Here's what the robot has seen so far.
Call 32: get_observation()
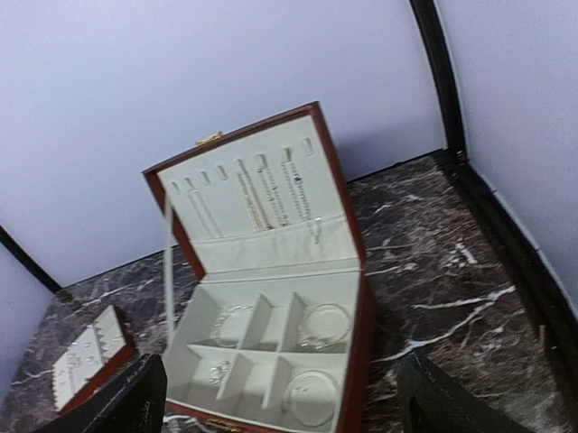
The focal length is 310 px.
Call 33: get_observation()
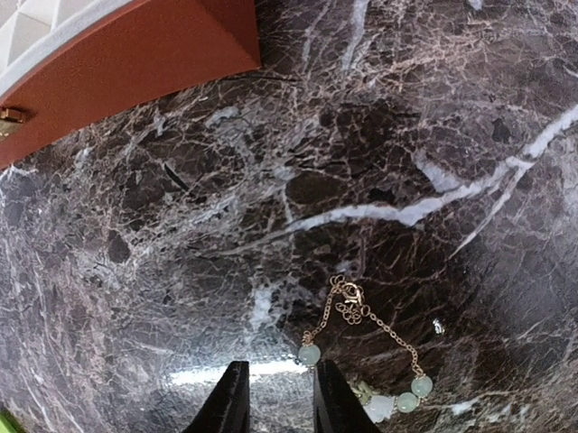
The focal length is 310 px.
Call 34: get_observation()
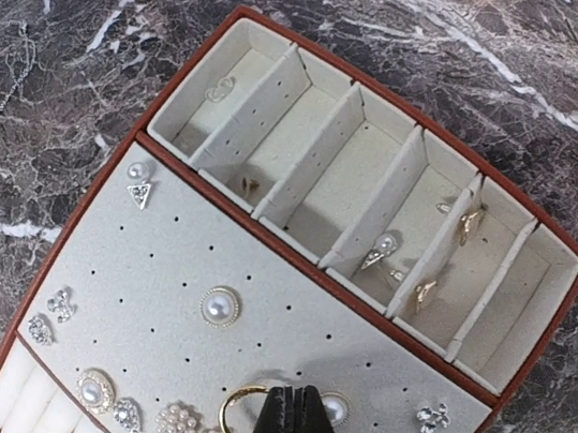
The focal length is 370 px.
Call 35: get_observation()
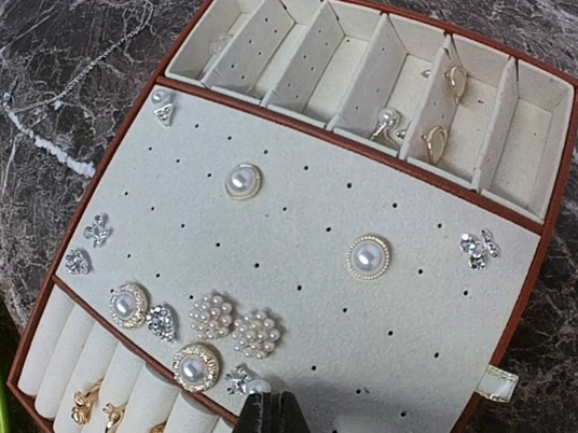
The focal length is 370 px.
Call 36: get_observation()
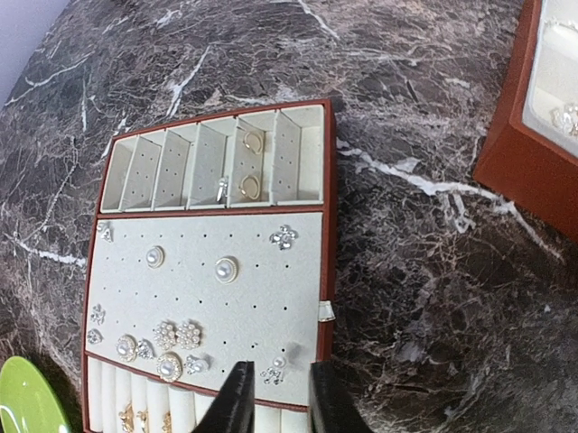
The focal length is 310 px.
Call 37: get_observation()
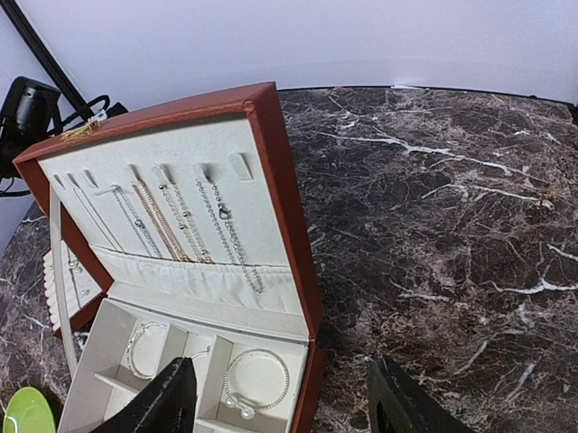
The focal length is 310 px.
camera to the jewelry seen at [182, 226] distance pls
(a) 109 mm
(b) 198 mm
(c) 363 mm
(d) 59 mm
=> b
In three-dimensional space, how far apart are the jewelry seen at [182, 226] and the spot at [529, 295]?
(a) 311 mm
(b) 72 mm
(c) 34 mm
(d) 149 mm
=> a
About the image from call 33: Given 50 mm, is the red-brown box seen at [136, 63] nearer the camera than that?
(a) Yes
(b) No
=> b
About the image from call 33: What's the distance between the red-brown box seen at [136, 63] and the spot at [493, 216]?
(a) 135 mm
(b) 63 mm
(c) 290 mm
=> a
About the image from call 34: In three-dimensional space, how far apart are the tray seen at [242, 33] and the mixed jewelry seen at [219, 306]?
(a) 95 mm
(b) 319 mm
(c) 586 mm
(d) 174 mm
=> a
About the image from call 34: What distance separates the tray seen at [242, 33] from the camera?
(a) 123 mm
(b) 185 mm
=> a
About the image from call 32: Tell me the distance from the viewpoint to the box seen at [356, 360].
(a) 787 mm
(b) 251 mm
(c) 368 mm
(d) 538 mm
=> b
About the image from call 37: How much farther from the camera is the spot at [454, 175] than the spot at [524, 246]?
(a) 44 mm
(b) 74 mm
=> b
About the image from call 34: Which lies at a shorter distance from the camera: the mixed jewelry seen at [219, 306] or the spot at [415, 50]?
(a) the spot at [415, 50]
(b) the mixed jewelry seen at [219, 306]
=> b
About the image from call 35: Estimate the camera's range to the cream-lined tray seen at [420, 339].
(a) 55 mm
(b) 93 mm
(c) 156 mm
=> b
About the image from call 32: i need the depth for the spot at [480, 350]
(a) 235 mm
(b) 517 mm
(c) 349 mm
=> a
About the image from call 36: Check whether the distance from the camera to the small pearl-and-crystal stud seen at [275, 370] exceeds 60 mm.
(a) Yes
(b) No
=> a
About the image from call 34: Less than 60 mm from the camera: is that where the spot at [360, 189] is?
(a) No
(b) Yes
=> a
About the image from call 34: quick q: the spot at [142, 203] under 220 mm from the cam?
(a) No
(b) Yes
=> b
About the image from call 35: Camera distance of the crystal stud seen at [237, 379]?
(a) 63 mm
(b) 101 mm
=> b
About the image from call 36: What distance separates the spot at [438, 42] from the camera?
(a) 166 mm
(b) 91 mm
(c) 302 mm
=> a
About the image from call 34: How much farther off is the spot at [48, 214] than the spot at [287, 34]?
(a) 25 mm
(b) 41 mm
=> a
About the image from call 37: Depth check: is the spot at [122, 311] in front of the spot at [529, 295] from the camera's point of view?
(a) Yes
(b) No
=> b
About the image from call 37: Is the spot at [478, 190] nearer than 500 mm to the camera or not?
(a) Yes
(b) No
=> a
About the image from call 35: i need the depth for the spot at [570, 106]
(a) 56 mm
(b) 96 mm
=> b
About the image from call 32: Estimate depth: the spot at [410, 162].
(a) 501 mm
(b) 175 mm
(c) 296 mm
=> a
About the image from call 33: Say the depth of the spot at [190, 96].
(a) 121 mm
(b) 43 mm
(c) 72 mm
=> a
